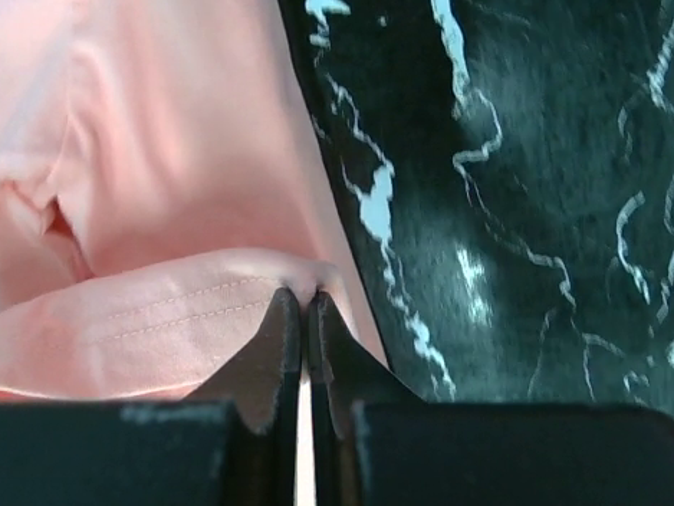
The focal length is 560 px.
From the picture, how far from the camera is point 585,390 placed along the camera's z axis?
0.734ft

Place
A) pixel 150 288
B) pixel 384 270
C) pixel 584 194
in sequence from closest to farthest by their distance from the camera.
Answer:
pixel 150 288, pixel 584 194, pixel 384 270

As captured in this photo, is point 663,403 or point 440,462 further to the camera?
point 663,403

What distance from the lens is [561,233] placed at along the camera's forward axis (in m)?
0.197

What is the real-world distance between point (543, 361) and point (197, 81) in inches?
6.42

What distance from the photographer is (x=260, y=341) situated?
10.6 centimetres

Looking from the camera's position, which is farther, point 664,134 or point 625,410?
point 664,134

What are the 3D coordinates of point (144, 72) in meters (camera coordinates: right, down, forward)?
(-0.062, -0.058, 0.177)

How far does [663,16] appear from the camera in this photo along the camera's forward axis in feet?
0.539

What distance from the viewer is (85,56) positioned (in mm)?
176

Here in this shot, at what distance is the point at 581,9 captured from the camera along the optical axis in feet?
0.544

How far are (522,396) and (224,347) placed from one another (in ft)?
0.420

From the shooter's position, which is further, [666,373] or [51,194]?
[666,373]

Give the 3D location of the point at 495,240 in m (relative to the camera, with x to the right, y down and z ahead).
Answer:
(0.055, -0.004, 0.201)

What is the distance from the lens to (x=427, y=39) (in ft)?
0.570

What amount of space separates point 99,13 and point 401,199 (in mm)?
116

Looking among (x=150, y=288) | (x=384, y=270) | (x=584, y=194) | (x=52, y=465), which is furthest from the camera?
(x=384, y=270)

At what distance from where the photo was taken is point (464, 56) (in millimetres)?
175

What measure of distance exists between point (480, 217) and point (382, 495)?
0.570 feet

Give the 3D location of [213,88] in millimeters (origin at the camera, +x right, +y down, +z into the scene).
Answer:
(-40, -53, 178)

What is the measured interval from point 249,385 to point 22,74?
158 mm

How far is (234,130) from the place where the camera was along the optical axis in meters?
0.183

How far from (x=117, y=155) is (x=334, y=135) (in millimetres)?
74
